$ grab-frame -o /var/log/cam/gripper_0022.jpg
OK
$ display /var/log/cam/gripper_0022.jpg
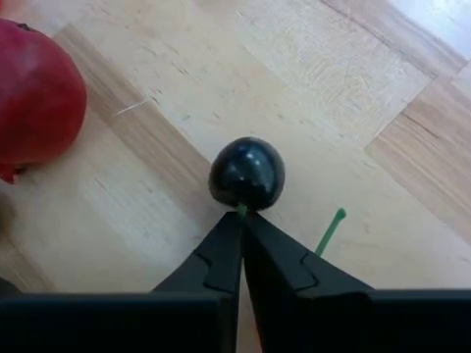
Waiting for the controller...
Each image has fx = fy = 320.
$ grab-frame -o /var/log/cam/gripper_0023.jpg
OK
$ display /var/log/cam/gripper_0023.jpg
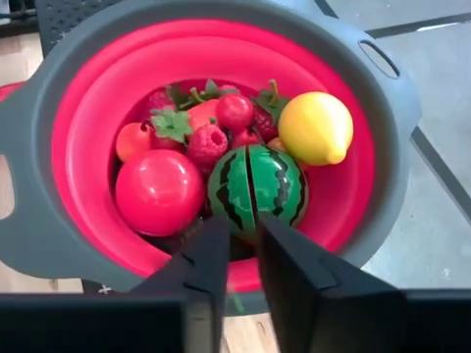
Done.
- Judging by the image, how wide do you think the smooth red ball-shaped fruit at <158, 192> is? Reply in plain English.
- I'd estimate 2.1 inches.
